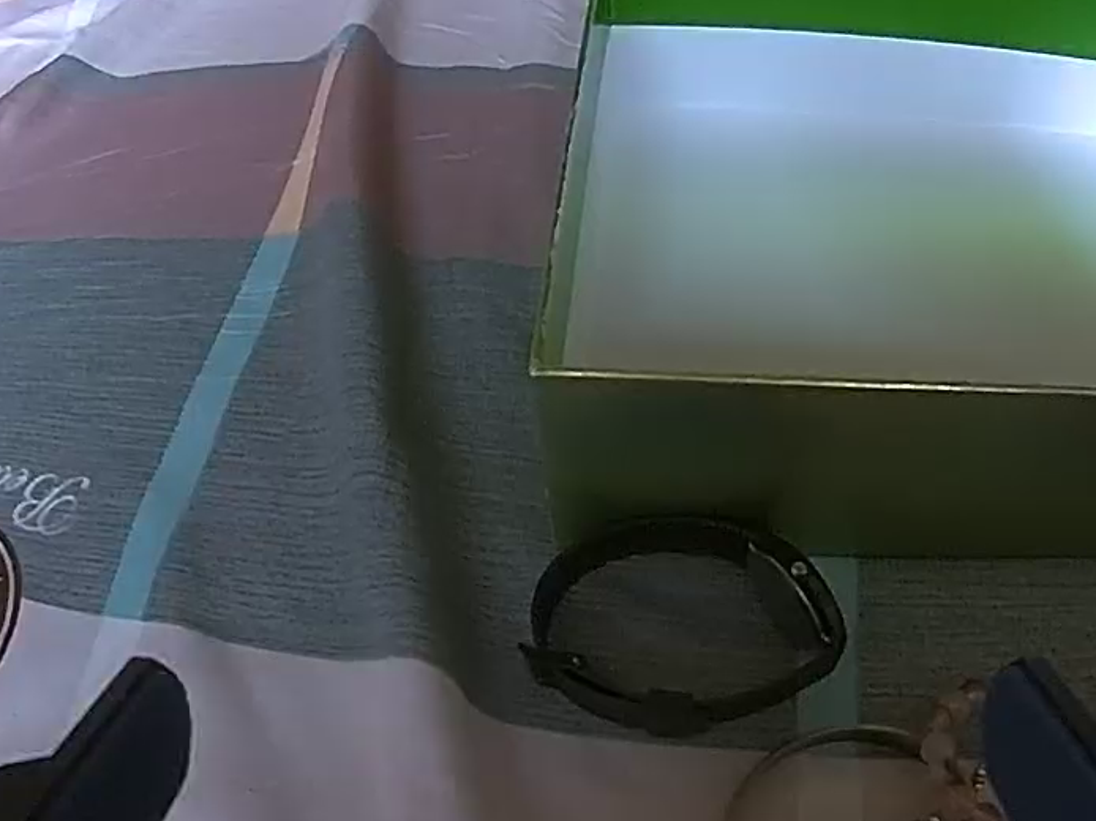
A string stretched from the green box at (x=918, y=258) to the black watch at (x=787, y=580) would measure 0.139 metres.
The breadth of the black watch is about 0.074 metres.
Comparing the black watch and the green box, the more distant object is the green box.
